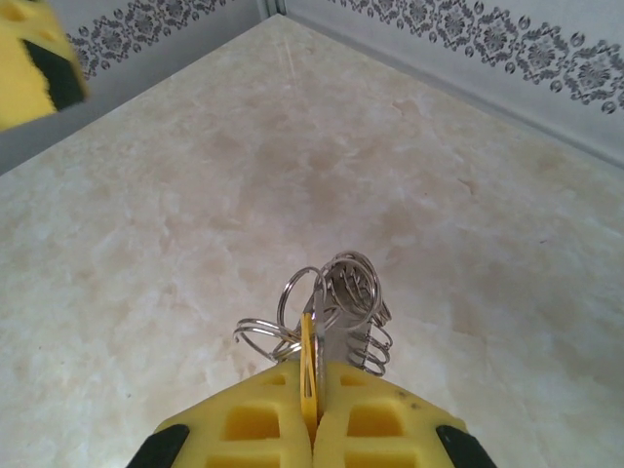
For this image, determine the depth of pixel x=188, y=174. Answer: Close to 515 mm.
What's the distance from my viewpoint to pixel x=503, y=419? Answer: It's roughly 307 mm from the lens.
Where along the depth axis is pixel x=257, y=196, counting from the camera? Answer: Maybe 475 mm.
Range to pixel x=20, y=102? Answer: Maybe 135 mm.
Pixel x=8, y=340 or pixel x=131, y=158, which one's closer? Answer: pixel x=8, y=340
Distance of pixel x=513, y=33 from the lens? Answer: Around 445 mm.
